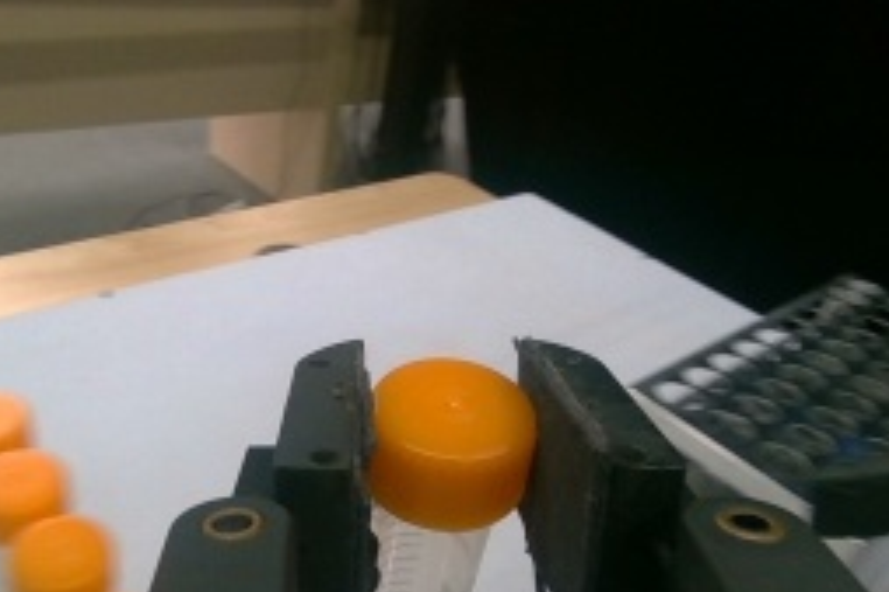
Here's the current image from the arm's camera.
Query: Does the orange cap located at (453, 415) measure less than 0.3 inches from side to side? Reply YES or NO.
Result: NO
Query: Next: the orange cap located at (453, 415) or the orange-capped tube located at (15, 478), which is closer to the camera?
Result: orange cap
